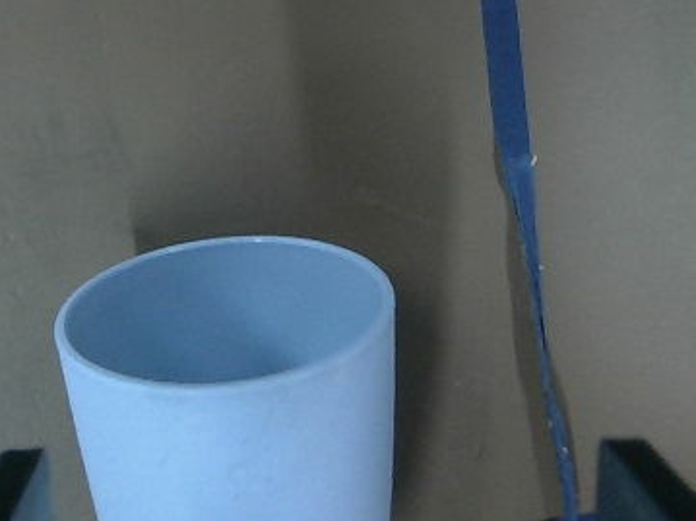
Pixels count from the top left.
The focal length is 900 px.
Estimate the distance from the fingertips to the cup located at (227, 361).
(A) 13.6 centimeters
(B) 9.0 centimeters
B
